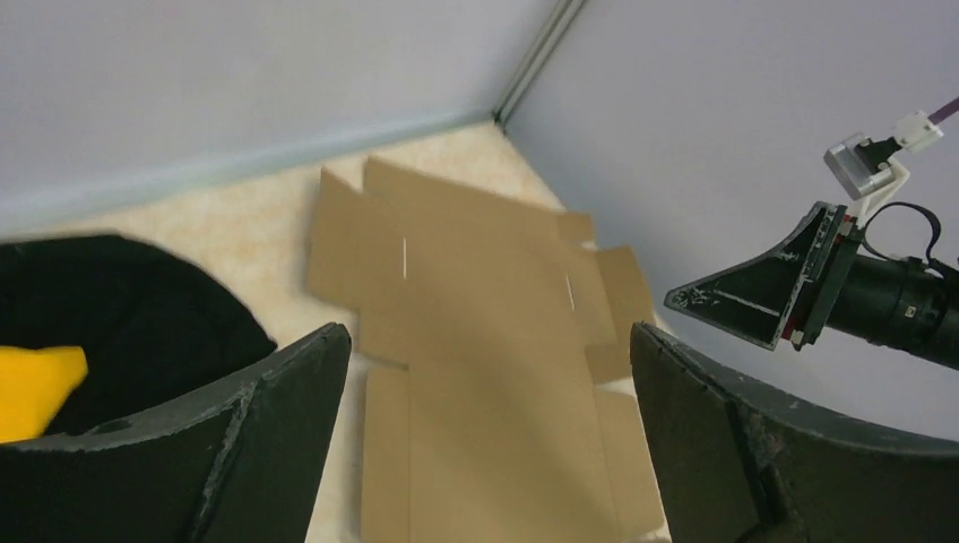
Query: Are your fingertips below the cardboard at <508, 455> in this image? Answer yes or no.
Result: No
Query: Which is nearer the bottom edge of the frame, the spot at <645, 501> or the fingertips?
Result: The spot at <645, 501>
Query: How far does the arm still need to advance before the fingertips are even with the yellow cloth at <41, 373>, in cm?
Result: 8.0cm
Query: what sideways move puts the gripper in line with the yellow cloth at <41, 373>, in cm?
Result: 30.9cm left
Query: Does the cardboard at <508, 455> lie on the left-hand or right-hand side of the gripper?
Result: Right
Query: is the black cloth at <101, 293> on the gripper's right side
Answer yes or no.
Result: No
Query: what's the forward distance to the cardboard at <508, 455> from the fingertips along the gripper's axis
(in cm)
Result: 11.0cm
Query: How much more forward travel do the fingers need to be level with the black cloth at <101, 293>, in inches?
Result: 6.7in
